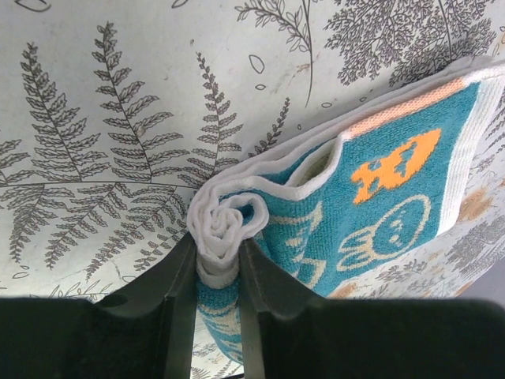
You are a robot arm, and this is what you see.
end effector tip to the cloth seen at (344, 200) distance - 6.8 cm
